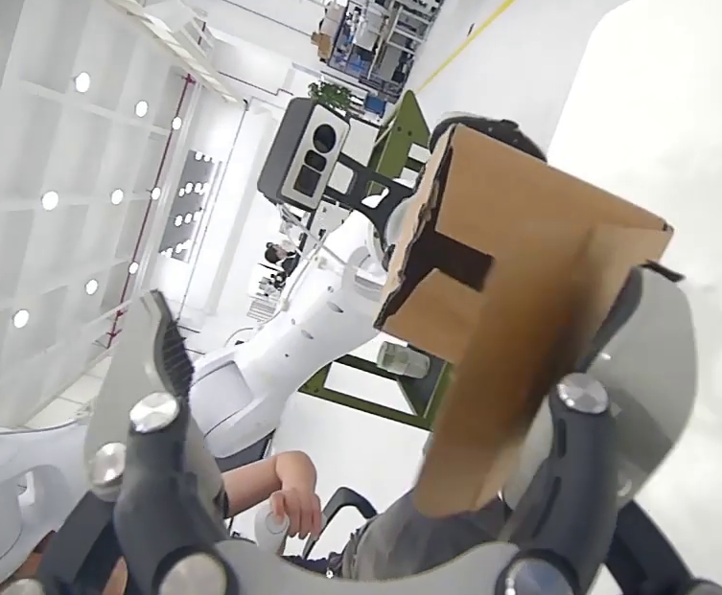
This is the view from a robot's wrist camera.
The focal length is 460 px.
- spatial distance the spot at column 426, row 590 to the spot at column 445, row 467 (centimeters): 7.9
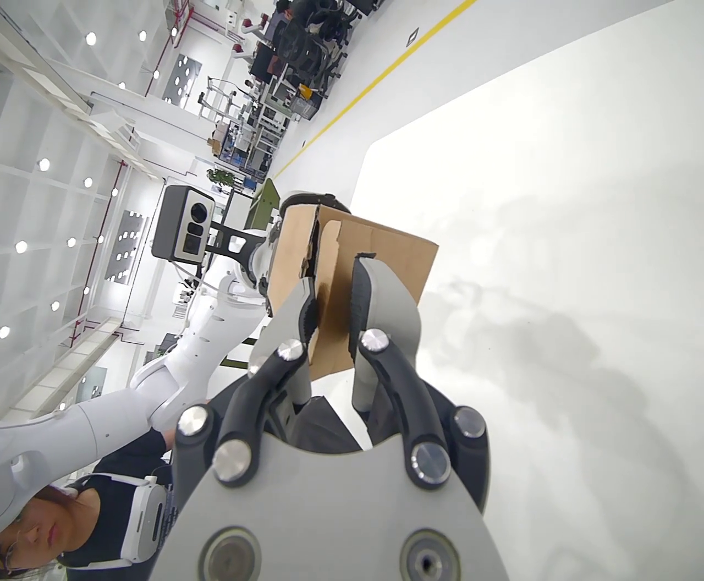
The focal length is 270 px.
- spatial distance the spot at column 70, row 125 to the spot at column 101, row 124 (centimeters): 77.3
